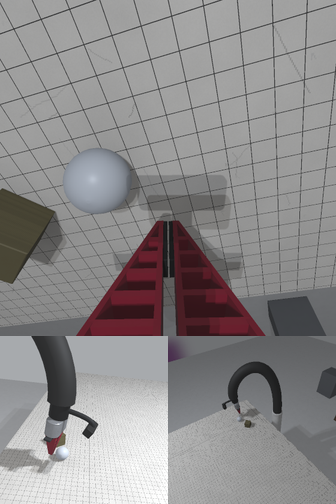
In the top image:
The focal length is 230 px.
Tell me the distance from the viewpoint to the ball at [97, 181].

approx. 12.9 cm

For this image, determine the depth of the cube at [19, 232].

approx. 16.4 cm

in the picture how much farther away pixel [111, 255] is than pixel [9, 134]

approx. 6.4 cm

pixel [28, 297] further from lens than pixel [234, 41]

yes

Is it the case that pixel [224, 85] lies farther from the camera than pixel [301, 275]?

no

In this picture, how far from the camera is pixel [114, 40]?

approx. 12.6 cm

